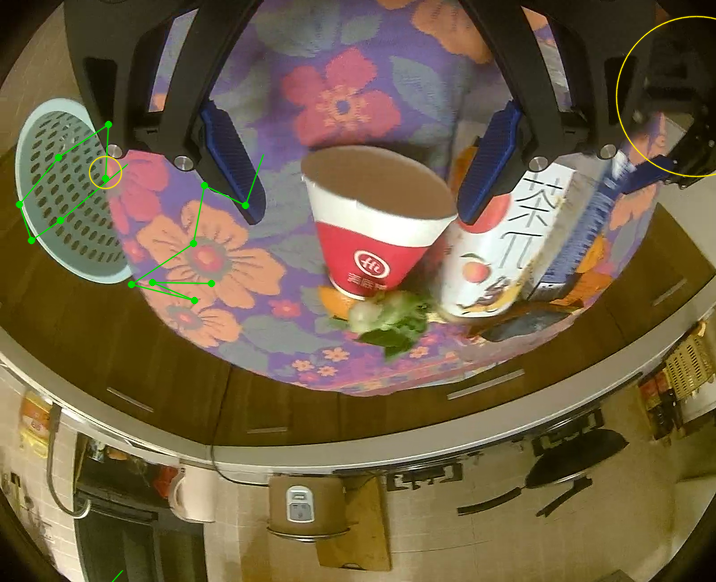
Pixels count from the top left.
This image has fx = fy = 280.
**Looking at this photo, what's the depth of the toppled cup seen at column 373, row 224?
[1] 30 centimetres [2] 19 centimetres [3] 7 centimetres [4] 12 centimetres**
[4]

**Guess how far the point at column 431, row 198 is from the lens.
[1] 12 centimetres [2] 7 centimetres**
[1]

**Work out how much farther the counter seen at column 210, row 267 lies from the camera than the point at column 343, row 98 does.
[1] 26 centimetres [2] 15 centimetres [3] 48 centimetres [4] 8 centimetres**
[4]

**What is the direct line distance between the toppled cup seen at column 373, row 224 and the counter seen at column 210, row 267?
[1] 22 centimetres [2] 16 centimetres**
[2]

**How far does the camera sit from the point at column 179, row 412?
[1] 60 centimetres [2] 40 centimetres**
[1]

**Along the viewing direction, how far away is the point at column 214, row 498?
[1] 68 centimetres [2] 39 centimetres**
[1]

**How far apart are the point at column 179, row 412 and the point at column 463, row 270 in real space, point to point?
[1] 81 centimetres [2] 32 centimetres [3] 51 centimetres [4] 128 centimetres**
[1]

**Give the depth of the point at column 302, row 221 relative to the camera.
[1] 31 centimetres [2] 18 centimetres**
[2]

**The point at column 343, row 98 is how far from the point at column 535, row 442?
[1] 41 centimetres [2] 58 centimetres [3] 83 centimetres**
[3]

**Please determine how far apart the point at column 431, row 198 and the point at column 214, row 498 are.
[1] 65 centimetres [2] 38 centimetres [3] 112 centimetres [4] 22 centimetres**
[3]

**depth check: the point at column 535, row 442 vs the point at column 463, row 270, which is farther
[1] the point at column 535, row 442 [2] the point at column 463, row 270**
[1]

